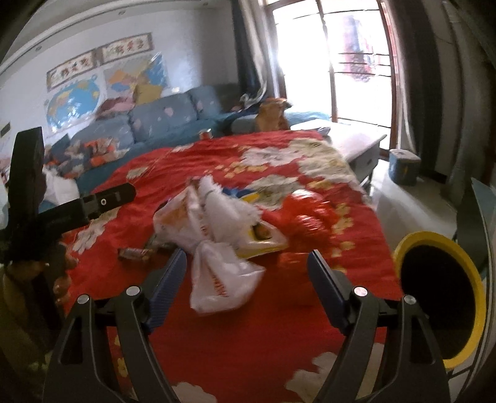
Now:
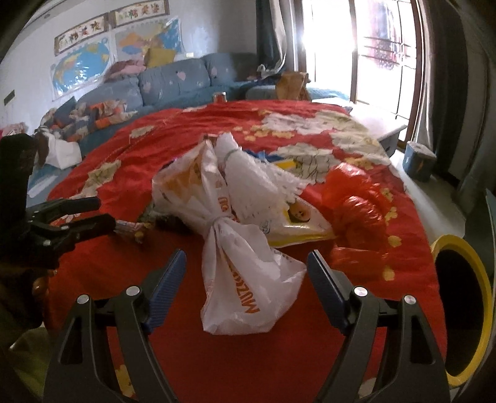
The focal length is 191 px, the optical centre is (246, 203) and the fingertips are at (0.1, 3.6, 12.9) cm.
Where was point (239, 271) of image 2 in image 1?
[214, 272]
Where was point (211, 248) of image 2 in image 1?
[197, 260]
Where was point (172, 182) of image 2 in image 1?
[168, 217]
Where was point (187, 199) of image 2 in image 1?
[179, 229]
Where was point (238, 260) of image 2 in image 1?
[213, 266]
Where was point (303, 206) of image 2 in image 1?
[265, 227]
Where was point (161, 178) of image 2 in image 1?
[159, 215]
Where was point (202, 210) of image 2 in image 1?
[190, 236]
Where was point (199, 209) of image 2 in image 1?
[188, 235]
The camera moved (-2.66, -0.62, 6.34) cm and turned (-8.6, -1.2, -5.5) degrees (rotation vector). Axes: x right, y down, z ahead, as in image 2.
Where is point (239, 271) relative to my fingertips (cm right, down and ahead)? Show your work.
Match in image 1: (214, 272)
Lens distortion: small
Without the rotation = (214, 272) rotated by (8.6, 1.2, 5.5) degrees = (214, 238)
Shift in y = 238 − 271 = -33 px
Pixels from centre = 238 − 203 = 35 px
Depth = (focal length × move down − pixels from centre × move ahead) ÷ shift = (191 × (-0.62) − 35 × 6.34) ÷ (-33) = (-118.42 − 221.9) ÷ (-33) = -340.32 ÷ (-33) = 10.3 cm
Right of the camera ≈ -0.4 cm
Down from the camera ≈ 3.9 cm
Offset = (right, down, depth) − fingertips = (-0.4, 3.9, 10.3) − (0.1, 3.6, 12.9) = (-0.5, 0.3, -2.6) cm
Between the fingers? maybe
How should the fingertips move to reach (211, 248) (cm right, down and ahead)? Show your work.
Match in image 1: (197, 260)
Lens distortion: too large to triangulate
Depth ≈ 12.6 cm
Right of the camera ≈ -2.4 cm
Down from the camera ≈ 3.1 cm
Offset = (right, down, depth) − fingertips = (-2.4, 3.1, 12.6) − (0.1, 3.6, 12.9) = (-2.5, -0.5, -0.3) cm
Between the fingers? maybe
